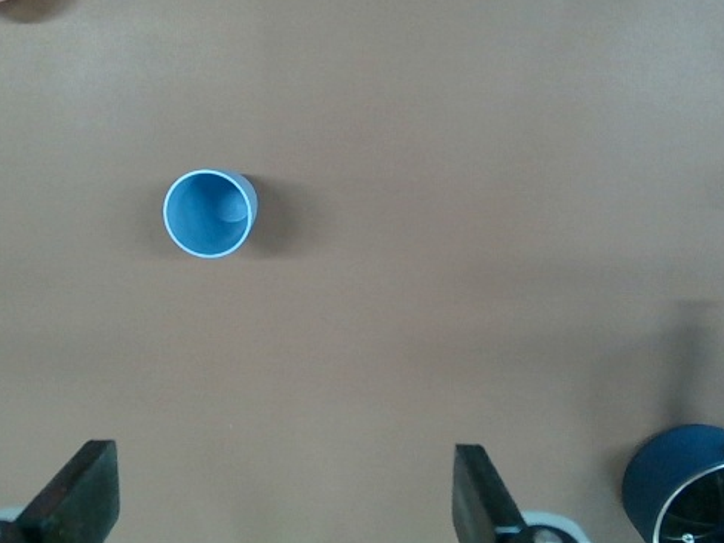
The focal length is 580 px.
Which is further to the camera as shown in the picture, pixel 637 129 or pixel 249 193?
pixel 637 129

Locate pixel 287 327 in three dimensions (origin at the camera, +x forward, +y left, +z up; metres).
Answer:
(0.641, 0.084, -0.062)

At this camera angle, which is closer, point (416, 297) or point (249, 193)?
point (249, 193)

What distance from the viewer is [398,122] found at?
23.16 inches

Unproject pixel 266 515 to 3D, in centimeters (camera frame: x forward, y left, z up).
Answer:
(70.2, 11.7, -29.7)

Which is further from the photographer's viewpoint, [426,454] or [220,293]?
[426,454]

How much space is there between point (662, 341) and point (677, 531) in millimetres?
201

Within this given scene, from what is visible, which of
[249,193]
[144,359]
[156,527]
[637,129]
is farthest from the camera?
[156,527]

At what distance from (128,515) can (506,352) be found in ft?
1.633

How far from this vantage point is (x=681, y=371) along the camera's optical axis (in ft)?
2.190

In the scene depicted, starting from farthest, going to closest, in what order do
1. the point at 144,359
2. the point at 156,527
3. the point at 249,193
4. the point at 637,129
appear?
the point at 156,527 → the point at 144,359 → the point at 637,129 → the point at 249,193

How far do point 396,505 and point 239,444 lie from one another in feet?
0.666

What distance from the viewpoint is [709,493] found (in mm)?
648

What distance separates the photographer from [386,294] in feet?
2.083

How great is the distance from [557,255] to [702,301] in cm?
17.1

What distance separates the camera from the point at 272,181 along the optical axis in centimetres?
60.0

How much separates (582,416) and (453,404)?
0.489 feet

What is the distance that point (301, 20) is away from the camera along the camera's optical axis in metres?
0.560

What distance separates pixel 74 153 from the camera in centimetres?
58.6

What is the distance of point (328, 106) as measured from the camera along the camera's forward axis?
58.2 cm

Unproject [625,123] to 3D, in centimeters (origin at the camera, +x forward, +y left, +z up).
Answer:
(59.6, -26.9, 15.2)

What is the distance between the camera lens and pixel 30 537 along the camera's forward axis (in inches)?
4.37

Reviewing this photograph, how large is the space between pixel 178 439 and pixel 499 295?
0.406 metres
